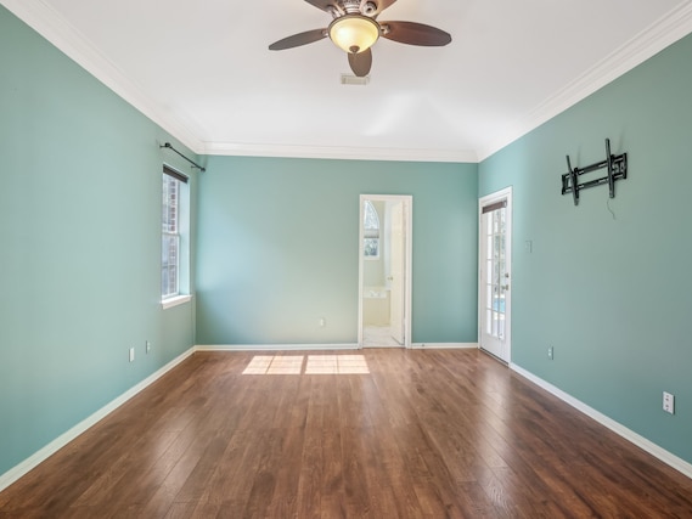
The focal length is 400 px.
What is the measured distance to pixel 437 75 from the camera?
321 centimetres

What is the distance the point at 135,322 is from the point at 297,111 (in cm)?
254

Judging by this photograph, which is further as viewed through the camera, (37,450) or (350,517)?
(37,450)

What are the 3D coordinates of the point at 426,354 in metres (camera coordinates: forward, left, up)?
(5.12, -1.05, -1.23)

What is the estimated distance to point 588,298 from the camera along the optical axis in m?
3.22

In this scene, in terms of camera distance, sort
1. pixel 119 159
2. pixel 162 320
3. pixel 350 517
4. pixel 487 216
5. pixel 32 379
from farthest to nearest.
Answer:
pixel 487 216
pixel 162 320
pixel 119 159
pixel 32 379
pixel 350 517

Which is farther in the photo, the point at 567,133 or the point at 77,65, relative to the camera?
the point at 567,133

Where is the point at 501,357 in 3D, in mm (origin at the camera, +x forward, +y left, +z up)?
(4743, -1886, -1192)

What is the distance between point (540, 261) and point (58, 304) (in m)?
4.05

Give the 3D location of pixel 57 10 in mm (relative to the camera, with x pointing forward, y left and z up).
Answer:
(2447, 1724, 1493)

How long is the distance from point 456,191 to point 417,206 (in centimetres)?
59

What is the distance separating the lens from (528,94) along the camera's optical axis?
3531mm

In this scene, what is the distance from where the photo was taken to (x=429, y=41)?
2.26 metres

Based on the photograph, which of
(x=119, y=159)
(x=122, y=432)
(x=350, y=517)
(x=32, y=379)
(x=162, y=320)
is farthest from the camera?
(x=162, y=320)

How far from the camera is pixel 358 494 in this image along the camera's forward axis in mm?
2096

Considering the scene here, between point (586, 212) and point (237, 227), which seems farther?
point (237, 227)

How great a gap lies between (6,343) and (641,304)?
3.91 m

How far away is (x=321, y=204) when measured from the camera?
17.7ft

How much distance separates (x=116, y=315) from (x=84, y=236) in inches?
29.8

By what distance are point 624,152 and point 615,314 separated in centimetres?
119

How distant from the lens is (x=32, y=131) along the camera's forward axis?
7.91ft

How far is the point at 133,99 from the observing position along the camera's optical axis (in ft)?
11.6

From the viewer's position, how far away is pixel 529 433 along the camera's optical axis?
2806mm
